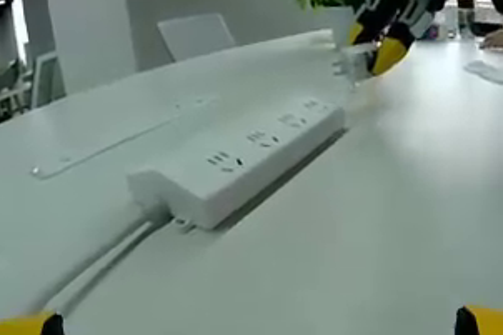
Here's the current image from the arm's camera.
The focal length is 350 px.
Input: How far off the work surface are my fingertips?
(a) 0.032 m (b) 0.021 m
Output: a
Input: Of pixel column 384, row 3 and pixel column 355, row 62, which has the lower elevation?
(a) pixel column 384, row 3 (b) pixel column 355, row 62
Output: b
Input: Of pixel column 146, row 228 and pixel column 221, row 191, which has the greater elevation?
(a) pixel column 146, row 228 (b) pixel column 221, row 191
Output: b
